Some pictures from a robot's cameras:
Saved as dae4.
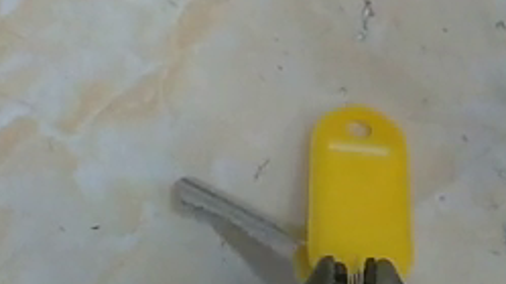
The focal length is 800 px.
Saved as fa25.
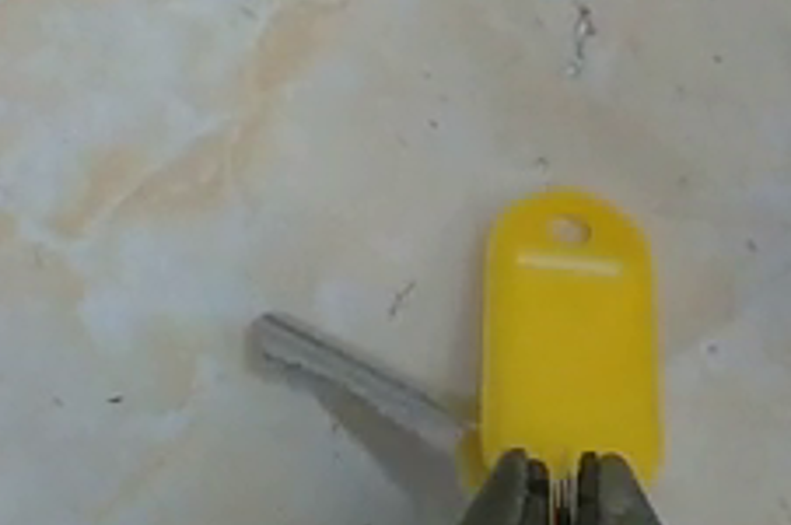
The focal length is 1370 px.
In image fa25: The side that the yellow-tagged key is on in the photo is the right.
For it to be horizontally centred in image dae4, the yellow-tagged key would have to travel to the left.
